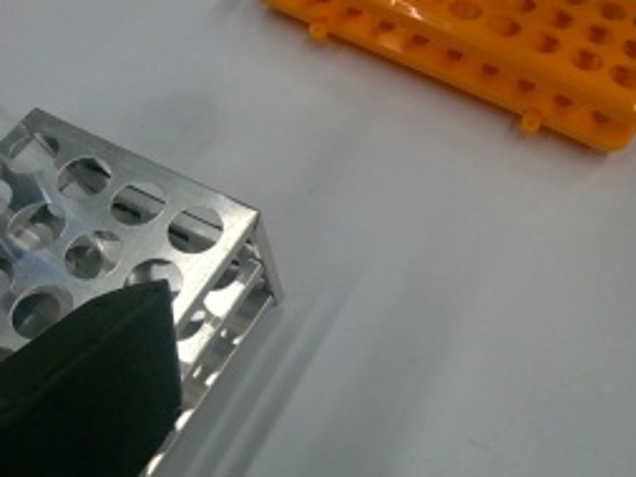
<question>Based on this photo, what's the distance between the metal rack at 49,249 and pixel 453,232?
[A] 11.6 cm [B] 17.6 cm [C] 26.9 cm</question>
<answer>[B] 17.6 cm</answer>
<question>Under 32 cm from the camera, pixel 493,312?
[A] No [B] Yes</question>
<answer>[B] Yes</answer>
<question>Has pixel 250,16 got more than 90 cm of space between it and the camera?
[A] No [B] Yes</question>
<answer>[A] No</answer>
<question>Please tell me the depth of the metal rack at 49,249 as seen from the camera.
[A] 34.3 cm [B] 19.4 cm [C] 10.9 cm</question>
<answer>[B] 19.4 cm</answer>
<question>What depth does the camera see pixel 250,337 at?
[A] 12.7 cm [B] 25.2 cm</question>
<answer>[B] 25.2 cm</answer>
